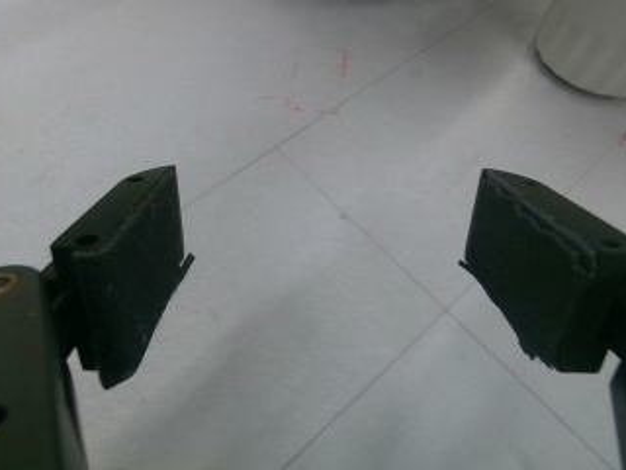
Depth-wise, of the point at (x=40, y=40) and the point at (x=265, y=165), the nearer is the point at (x=265, y=165).
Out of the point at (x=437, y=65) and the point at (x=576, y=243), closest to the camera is the point at (x=576, y=243).
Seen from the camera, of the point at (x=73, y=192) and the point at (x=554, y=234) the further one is the point at (x=73, y=192).
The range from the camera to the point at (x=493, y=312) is 147mm.
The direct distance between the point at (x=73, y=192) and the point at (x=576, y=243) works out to 166mm.
